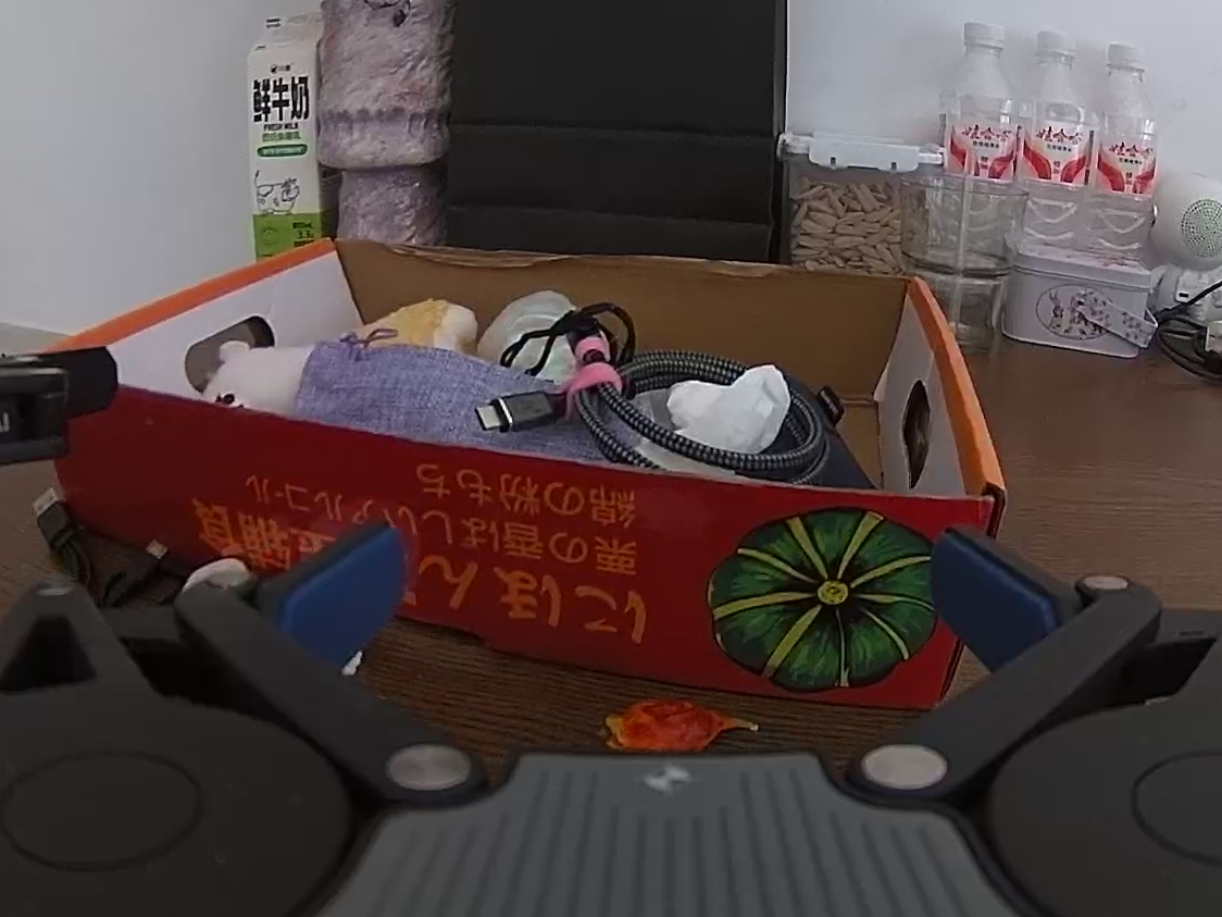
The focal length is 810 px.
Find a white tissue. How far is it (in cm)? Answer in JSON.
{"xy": [744, 414], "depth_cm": 25.6}
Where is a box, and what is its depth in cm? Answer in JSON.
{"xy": [569, 561], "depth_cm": 20.5}
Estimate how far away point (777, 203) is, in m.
0.582
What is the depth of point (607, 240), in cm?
60.7
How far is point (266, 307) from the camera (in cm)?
38.2
